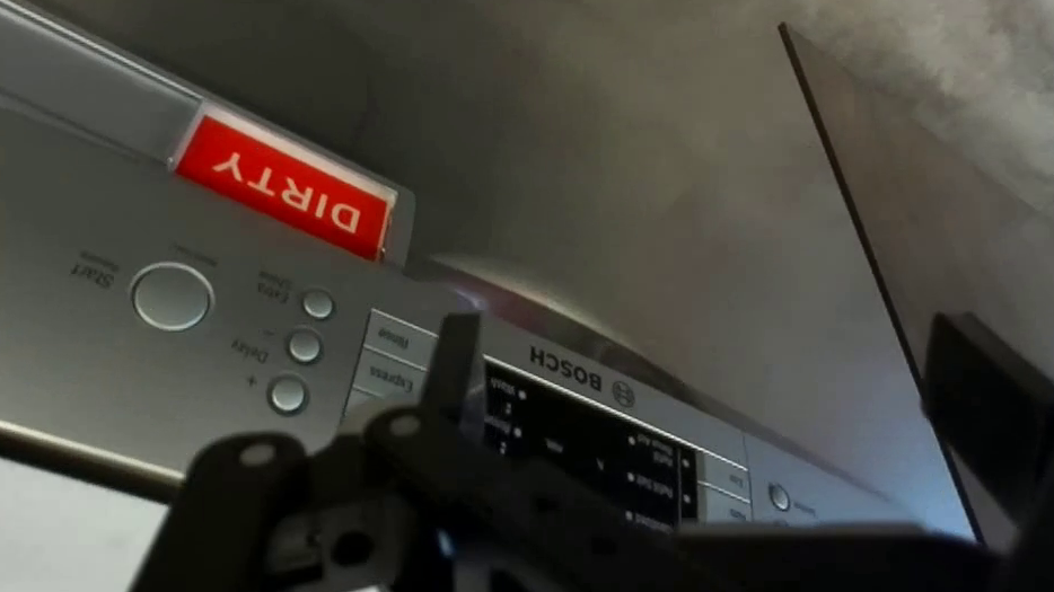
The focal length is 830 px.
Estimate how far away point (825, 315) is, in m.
0.502
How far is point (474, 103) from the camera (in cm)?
42.9
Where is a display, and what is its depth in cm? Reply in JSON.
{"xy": [604, 442], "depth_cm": 31.5}
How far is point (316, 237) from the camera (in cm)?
29.4
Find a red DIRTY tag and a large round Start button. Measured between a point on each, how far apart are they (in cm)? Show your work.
Red DIRTY tag: pixel (283, 183), depth ≈ 30.8 cm
Large round Start button: pixel (174, 297), depth ≈ 24.8 cm
Gap in the image plane ≈ 4.0 cm
Depth gap = 30.8 - 24.8 = 6.0 cm
Straight-line distance = √(gap in the image plane² + depth gap²) = √(4.0² + 6.0²) = 7.2 cm
